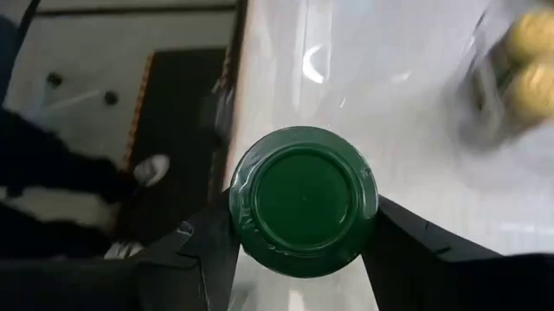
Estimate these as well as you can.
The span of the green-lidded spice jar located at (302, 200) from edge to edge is 1.8 inches.
